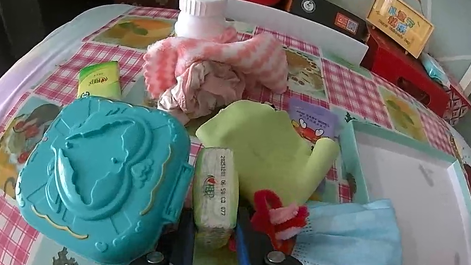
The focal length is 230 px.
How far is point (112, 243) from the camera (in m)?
0.073
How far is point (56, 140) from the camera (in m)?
0.091
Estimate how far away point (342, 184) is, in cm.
19.2
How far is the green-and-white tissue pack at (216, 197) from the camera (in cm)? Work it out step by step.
Real size ≈ 2.3 cm
Opposite edges: (192, 197), (238, 197)
Size in the image = 238 − 192 = 46 px
Distance from the camera = focal length × real size ÷ size in the image = 230 × 2.3 ÷ 46 = 11.5 cm
